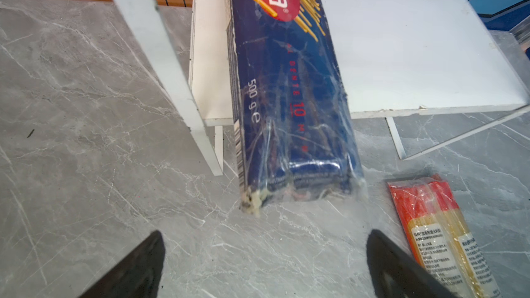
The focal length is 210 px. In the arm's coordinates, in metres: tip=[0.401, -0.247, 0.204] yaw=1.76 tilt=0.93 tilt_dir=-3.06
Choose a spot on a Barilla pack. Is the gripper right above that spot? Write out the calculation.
Barilla pack: at (297, 155)
Going straight down, the gripper lands at: (244, 238)
Offset right in the image ≈ 0.014 m
Offset up in the image ≈ 0.034 m
Image right, in the arm's axes = (cos(yaw), sin(yaw)) = (cos(1.76), sin(1.76)) = (-0.188, 0.982)
Image up, in the arm's axes = (-sin(yaw), cos(yaw)) = (-0.982, -0.188)
Move = offset right × image right + offset up × image up = 0.014 × (-0.188, 0.982) + 0.034 × (-0.982, -0.188) = (-0.036, 0.007) m
Goal = tip + move = (0.401, -0.247) + (-0.036, 0.007) = (0.365, -0.240) m
Length of the move = √((-0.036)² + 0.007²) = 0.037 m
Lined up (within 0.02 m)? 0.037 ≥ 0.02, so no
